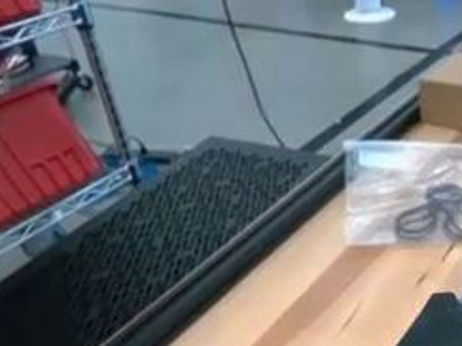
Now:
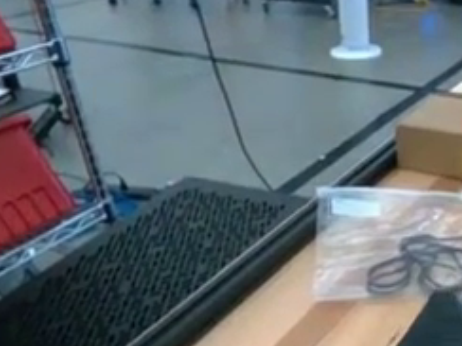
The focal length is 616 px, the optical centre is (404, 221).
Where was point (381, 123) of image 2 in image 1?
[396, 86]
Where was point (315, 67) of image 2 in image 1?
[329, 30]
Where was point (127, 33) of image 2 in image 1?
out of view
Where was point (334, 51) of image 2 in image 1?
[347, 15]
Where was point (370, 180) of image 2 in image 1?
[394, 134]
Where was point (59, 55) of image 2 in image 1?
[83, 19]
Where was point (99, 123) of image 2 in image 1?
[116, 89]
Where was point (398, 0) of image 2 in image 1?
out of view
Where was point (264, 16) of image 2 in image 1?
out of view
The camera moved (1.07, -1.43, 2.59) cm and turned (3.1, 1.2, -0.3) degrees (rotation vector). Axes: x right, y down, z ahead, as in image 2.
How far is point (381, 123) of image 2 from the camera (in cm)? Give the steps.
In image 1: (396, 86)
Lens distortion: small
With the camera's turn undone = (396, 86) rotated by (-3.1, -1.2, 0.3) degrees = (384, 120)
Parallax in x = 384 − 381 = 3 px, too small to triangulate
Estimated depth ≈ 284.6 cm
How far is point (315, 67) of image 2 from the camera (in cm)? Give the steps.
In image 1: (329, 30)
Lens distortion: small
With the camera's turn undone = (329, 30) rotated by (-3.1, -1.2, 0.3) degrees = (318, 65)
Parallax in x = 318 − 315 = 3 px, too small to triangulate
Estimated depth ≈ 359.3 cm
